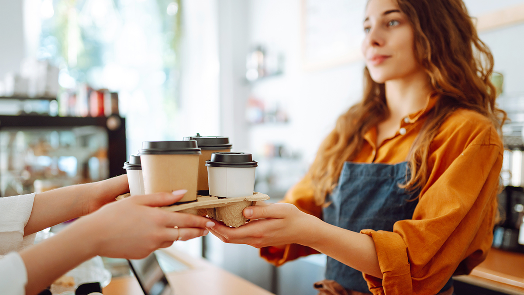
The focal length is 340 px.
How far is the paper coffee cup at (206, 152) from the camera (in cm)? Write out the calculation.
Edge pixels: (207, 136), (207, 195)
Real span ~ 12.7 cm
Span in pixels = 195 - 136 = 59 px
Depth = focal length * real span / span in pixels = 340 * 12.7 / 59 = 73.2 cm
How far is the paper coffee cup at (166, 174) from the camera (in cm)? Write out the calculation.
Edge pixels: (138, 153), (200, 153)
Real span ~ 11.0 cm
Span in pixels = 200 - 138 = 62 px
Depth = focal length * real span / span in pixels = 340 * 11.0 / 62 = 60.3 cm
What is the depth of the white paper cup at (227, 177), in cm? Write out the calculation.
Edge pixels: (205, 165), (257, 165)
Real span ~ 10.0 cm
Span in pixels = 257 - 205 = 52 px
Depth = focal length * real span / span in pixels = 340 * 10.0 / 52 = 65.4 cm
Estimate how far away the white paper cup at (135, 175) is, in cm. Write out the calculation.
Edge pixels: (130, 154), (135, 195)
Real span ~ 8.1 cm
Span in pixels = sqrt((135 - 130)**2 + (195 - 154)**2) = 41 px
Depth = focal length * real span / span in pixels = 340 * 8.1 / 41 = 67.2 cm
